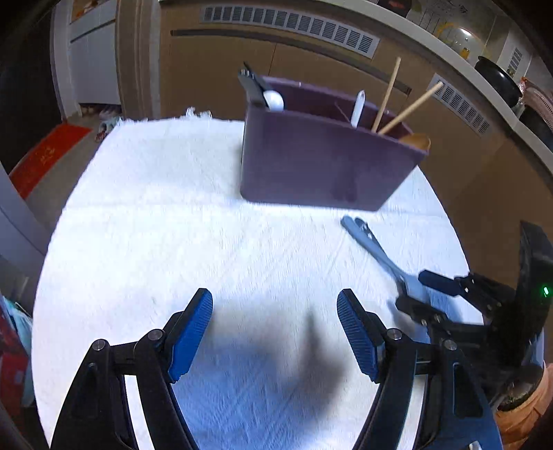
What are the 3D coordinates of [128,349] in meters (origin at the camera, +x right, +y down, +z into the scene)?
(-0.063, 0.049, 0.065)

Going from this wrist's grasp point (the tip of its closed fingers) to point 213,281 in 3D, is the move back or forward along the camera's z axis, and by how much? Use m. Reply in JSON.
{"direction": "forward", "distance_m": 0.034}

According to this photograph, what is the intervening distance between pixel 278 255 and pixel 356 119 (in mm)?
169

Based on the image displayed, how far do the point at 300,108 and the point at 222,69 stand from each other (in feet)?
2.098

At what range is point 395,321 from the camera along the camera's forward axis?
0.177m

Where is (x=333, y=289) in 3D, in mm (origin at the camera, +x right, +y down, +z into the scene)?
(53, 49, 183)

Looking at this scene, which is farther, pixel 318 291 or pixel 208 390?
pixel 318 291

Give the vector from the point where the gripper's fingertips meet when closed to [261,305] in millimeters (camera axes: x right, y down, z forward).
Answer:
(-11, 21, 32)

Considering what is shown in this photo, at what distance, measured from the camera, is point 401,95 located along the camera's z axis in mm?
467

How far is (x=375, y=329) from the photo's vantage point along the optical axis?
7.7 centimetres

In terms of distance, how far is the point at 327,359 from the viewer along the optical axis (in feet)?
0.487

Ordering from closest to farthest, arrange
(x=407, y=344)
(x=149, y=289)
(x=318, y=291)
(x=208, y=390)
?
(x=407, y=344), (x=208, y=390), (x=149, y=289), (x=318, y=291)

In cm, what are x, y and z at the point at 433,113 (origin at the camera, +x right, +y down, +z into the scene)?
(50.7, -39.1, 45.8)

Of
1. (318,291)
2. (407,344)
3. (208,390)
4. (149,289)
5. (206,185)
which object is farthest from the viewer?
(206,185)

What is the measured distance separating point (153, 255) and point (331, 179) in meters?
0.176

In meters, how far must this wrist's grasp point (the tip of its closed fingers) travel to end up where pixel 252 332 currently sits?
0.047

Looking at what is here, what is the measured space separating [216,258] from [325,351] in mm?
120

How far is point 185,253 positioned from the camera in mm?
172

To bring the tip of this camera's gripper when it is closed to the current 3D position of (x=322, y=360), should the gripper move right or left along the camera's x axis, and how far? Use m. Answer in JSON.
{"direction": "right", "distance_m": 0.038}

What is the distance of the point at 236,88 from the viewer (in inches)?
24.99

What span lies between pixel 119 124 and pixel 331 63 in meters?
0.591

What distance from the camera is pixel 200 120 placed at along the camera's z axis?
28.0cm

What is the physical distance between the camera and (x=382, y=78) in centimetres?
45.1

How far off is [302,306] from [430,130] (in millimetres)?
726

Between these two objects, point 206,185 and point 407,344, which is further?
point 206,185

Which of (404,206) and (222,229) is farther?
(404,206)

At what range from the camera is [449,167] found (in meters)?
0.566
